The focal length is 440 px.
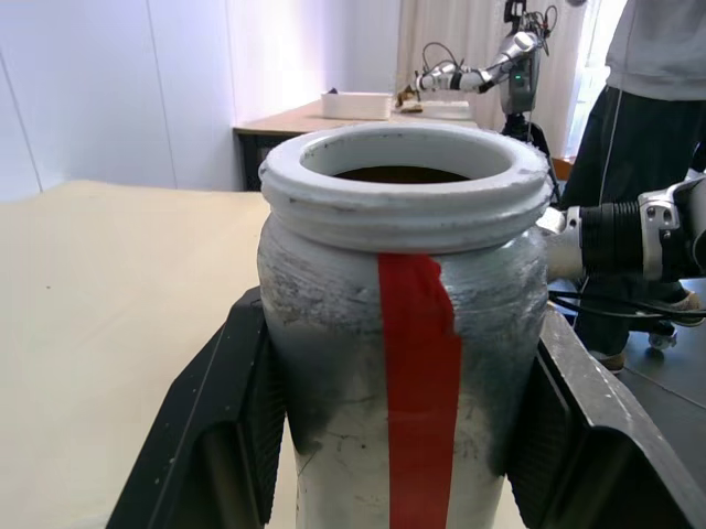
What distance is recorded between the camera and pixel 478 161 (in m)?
0.071

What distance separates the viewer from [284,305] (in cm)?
6.3

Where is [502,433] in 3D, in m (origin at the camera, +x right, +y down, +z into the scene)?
(0.024, 0.027, 0.068)

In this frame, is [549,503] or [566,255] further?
[566,255]

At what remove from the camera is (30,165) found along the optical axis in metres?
0.731

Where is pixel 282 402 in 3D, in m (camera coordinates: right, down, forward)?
(-0.013, 0.025, 0.078)

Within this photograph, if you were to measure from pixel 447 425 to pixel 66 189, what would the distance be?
0.918 meters

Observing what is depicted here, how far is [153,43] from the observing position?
0.911m

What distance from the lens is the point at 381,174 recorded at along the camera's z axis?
0.077 meters

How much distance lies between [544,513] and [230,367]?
0.052m

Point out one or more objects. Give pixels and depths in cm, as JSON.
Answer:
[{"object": "jar", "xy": [409, 364], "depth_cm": 5.9}]

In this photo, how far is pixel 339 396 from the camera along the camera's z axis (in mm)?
64

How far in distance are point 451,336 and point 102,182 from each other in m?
0.959

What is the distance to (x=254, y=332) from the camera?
0.233 feet

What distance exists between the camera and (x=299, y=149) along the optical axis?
6.8 cm

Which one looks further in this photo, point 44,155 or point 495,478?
point 44,155

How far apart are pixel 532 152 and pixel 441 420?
1.69 inches

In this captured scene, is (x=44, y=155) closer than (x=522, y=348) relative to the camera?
No
